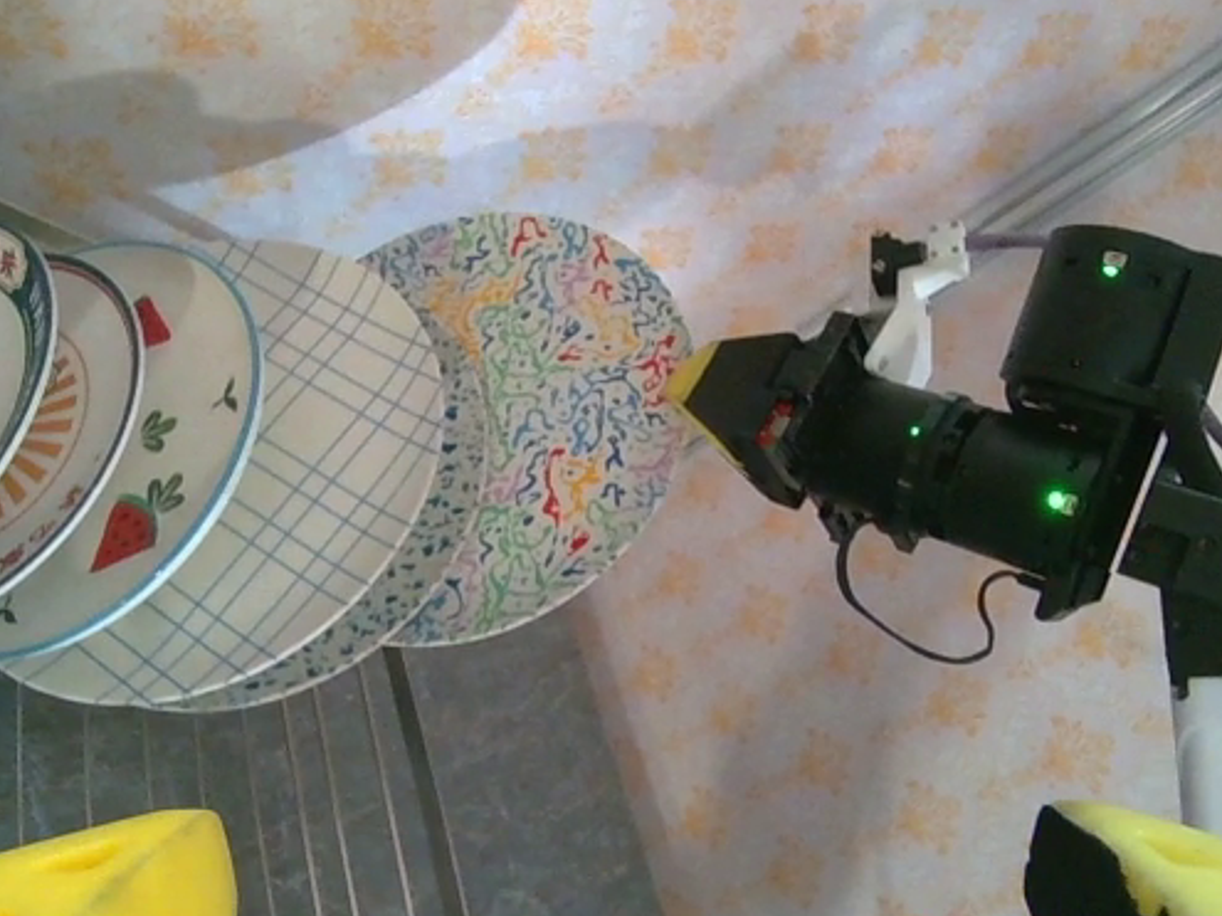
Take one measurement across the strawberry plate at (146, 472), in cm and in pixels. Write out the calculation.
True size ≈ 18.9 cm
Edges: (33, 655), (207, 260)
Size in pixels = √((207 − 33)² + (655 − 260)²) = 432 px
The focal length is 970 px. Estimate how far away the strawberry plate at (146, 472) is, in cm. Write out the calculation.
Depth = focal length × true size / size in pixels = 970 × 18.9 / 432 = 42.4 cm
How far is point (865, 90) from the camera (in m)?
0.68
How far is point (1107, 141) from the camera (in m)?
0.78
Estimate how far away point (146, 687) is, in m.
0.41
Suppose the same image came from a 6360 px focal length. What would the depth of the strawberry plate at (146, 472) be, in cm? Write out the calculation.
Depth = focal length × true size / size in pixels = 6360 × 18.9 / 432 = 278.2 cm
